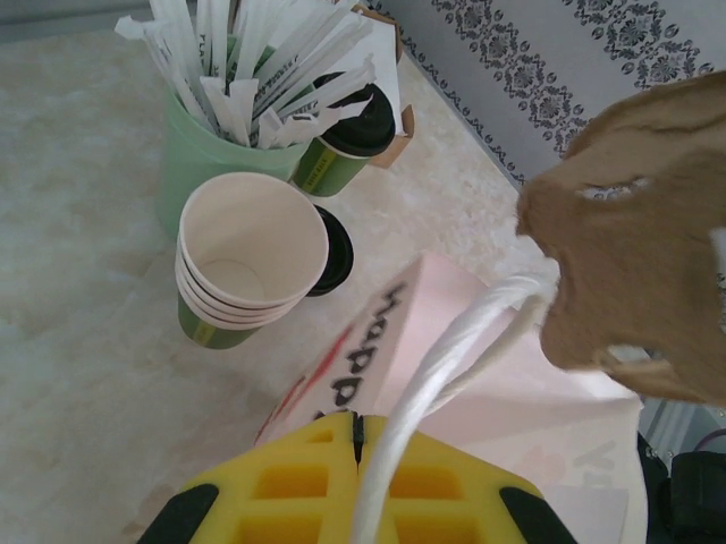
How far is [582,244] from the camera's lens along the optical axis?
0.132 meters

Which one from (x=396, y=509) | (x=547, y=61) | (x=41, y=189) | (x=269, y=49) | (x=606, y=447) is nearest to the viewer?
(x=396, y=509)

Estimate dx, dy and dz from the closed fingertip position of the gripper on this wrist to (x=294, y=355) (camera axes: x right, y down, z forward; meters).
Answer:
(-0.057, 0.038, 0.315)

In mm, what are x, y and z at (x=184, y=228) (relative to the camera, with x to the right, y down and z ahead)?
(-95, -26, 248)

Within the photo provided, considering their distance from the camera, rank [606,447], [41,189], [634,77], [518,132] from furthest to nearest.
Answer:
[518,132], [634,77], [41,189], [606,447]

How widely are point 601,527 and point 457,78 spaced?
0.697 metres

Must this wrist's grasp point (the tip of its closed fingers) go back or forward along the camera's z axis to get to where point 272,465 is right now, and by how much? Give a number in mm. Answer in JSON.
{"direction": "back", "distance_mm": 23}

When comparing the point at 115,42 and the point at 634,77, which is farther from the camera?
the point at 634,77

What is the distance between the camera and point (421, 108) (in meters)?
0.637

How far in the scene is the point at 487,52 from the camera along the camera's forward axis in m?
0.674

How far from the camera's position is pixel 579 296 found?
0.136m

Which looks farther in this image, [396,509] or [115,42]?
[115,42]

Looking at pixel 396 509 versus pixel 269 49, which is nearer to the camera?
pixel 396 509

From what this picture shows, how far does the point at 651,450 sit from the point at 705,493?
163 millimetres

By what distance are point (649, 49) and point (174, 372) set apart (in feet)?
2.104

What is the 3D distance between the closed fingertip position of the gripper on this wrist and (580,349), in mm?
81

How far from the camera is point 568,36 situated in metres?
0.590

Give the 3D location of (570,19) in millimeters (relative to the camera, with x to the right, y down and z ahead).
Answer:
(282, -337, 580)

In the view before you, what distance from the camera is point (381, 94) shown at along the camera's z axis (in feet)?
1.363

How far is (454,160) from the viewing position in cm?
62.2

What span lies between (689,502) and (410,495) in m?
0.465

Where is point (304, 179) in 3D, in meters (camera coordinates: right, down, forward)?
(-0.052, -0.098, 0.455)

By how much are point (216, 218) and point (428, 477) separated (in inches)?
10.13

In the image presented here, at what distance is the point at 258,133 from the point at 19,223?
228 millimetres

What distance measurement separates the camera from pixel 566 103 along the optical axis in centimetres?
63.1

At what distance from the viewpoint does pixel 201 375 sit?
1.205ft

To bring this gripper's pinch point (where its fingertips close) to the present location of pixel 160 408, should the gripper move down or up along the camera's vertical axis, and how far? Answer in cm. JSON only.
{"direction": "down", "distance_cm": 6.9}
